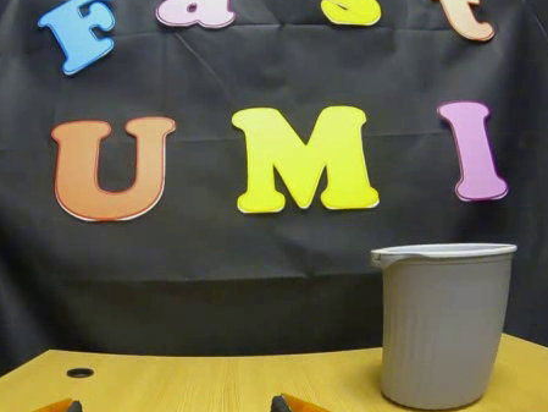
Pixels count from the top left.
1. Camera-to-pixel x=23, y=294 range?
675 mm
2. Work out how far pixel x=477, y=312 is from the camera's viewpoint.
379 mm
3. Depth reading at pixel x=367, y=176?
771 mm
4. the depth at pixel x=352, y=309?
734 mm
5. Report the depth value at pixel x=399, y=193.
773 mm
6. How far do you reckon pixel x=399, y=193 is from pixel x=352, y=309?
277 mm
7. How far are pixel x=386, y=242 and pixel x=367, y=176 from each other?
150 mm
